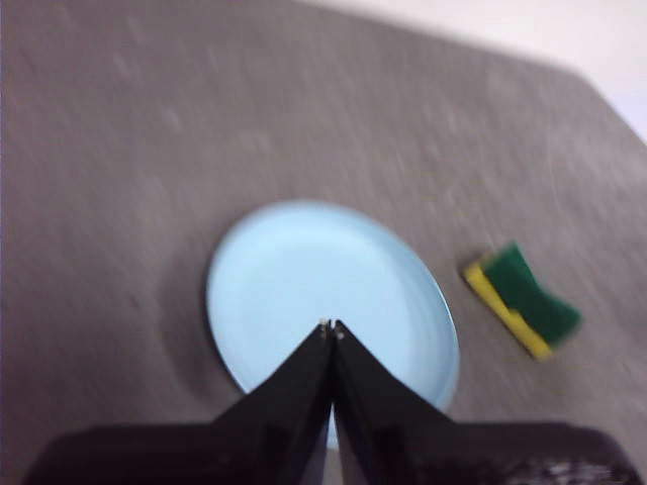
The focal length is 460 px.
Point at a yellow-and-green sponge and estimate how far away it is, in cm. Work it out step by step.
Location: (536, 315)
Edge pixels: (500, 318), (538, 284)
Size in the image = √((538 − 500)² + (318 − 284)²) = 51 px
True size ≈ 4.8 cm
Distance = focal length × true size ÷ size in the image = 460 × 4.8 ÷ 51 = 43.3 cm
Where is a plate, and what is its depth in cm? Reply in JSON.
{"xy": [299, 263], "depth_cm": 37.8}
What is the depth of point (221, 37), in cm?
53.3
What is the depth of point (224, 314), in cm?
32.1
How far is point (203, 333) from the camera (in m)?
0.315
